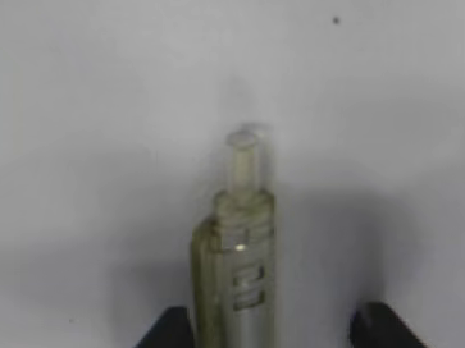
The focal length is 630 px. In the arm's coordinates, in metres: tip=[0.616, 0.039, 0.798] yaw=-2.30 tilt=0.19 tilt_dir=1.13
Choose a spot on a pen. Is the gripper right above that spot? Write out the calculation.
Pen: at (241, 332)
Spot straight below the gripper: (270, 323)
Offset right in the picture ≈ -0.004 m
Offset up in the picture ≈ 0.003 m
Picture right, in the arm's axes = (cos(yaw), sin(yaw)) = (cos(-2.30), sin(-2.30)) = (-0.666, -0.746)
Picture up, in the arm's axes = (-sin(yaw), cos(yaw)) = (0.746, -0.666)
Move = offset right * picture right + offset up * picture up = -0.004 * (-0.666, -0.746) + 0.003 * (0.746, -0.666) = (0.005, 0.001) m
New position = tip + move = (0.616, 0.039) + (0.005, 0.001) = (0.621, 0.040) m
Distance to move = sqrt(0.005^2 + 0.001^2) = 0.005 m
Lined up (within 0.02 m)? 0.005 < 0.02, so yes
